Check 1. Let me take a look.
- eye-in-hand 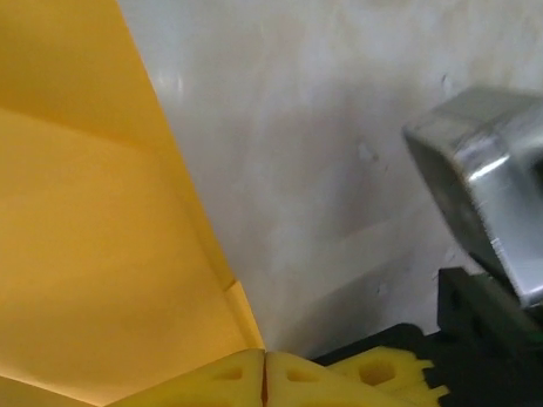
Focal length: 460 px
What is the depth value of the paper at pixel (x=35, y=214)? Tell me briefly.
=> Maybe 84 mm.
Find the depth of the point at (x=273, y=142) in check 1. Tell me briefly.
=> Roughly 119 mm.
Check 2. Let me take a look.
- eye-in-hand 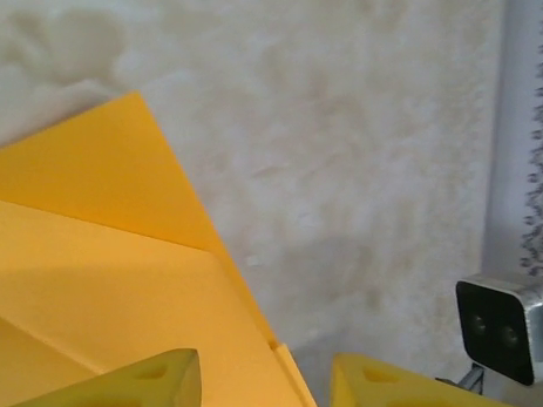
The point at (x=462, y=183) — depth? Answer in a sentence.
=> The point at (x=462, y=183) sits about 525 mm away.
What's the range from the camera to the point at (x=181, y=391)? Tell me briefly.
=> Maybe 76 mm.
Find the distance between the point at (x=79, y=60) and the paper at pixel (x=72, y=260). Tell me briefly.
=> Just about 67 mm.
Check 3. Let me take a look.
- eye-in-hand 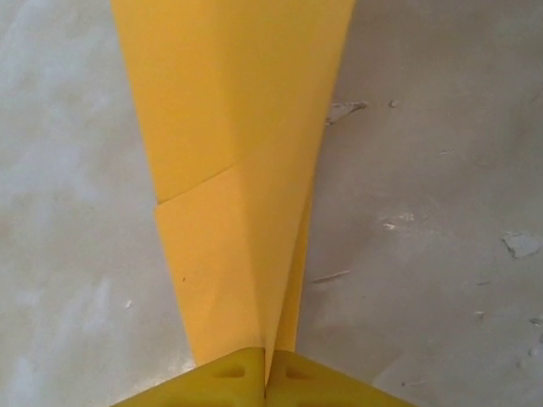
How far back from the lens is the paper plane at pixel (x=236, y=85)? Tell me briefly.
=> Looks like 118 mm.
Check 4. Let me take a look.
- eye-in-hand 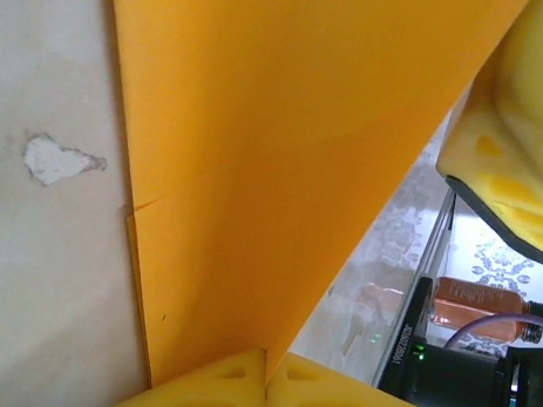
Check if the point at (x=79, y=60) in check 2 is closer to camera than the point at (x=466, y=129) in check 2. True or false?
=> True
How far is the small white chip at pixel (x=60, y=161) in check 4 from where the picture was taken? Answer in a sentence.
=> It's 55 mm away.
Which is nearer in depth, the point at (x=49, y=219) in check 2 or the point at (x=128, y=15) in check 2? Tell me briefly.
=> The point at (x=49, y=219) in check 2.
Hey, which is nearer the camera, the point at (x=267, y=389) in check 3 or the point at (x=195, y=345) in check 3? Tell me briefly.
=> The point at (x=267, y=389) in check 3.
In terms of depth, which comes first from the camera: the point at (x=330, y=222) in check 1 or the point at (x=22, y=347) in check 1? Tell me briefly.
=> the point at (x=22, y=347) in check 1
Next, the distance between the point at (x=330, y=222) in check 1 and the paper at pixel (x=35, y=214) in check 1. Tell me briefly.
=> Somewhere around 85 mm.
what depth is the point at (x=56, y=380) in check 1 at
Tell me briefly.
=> About 93 mm.
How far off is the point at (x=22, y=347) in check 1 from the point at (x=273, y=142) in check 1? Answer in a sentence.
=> I'd say 73 mm.
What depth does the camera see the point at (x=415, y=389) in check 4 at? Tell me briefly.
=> Somewhere near 322 mm.
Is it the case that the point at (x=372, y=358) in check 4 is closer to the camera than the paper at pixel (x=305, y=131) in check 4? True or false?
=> False
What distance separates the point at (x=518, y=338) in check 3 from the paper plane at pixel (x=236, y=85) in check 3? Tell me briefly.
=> 91 mm
